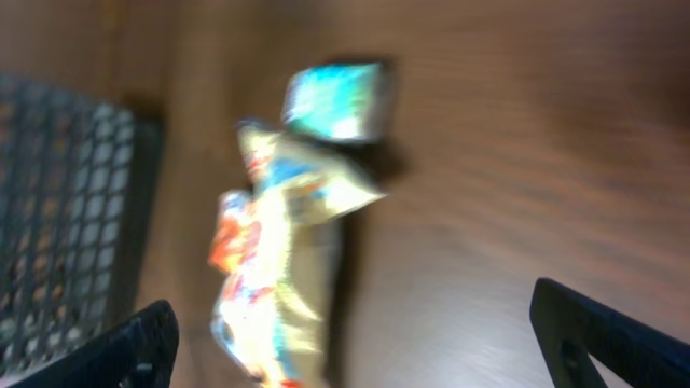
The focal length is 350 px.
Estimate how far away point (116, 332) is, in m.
0.074
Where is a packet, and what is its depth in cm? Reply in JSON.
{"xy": [336, 101], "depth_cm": 24.2}
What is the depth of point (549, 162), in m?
0.186
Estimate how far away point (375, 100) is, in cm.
24.9
